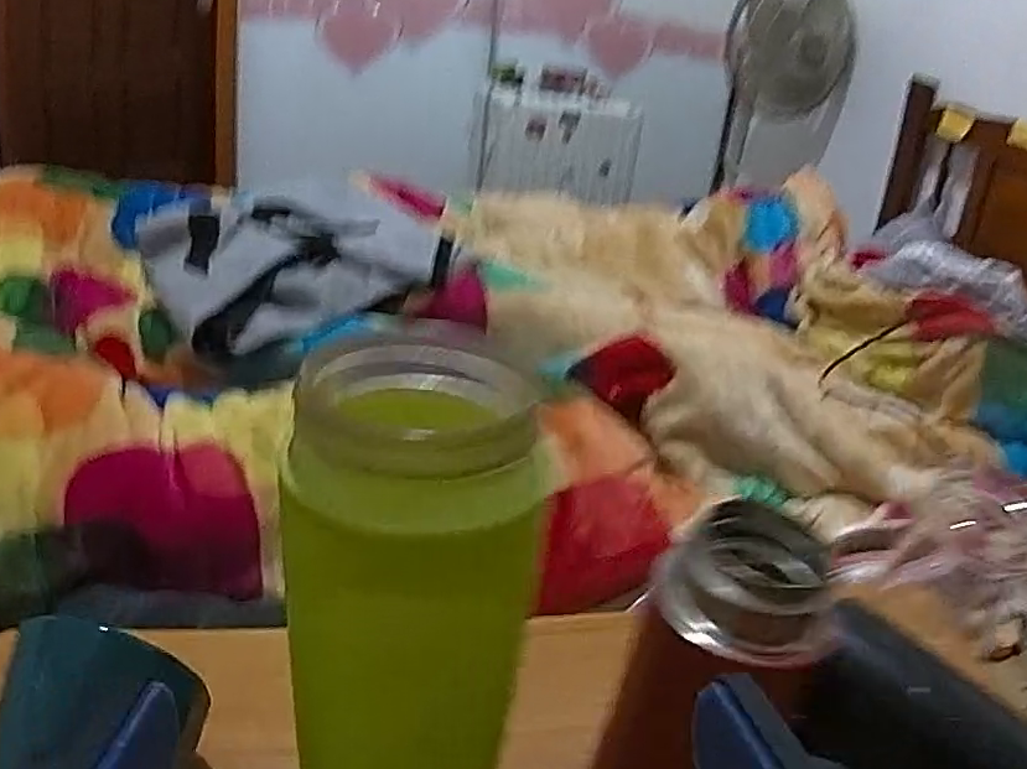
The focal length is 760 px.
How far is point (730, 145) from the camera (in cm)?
178.5
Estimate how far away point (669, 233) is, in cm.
101.3
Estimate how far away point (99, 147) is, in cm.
233.7
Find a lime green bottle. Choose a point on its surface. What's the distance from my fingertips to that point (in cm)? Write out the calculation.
Where the fingertips would meet: at (433, 682), depth ≈ 13.1 cm
Lime green bottle: at (410, 467), depth ≈ 14.5 cm
Forward = object depth - fingertip depth = 14.5 - 13.1 = 1.4 cm
Right of the fingertips ≈ -0.4 cm
Down from the fingertips ≈ -3.8 cm
Distance = √(forward² + right² + down²) = √(1.4² + (-0.4)² + (-3.8)²) = 4.1 cm
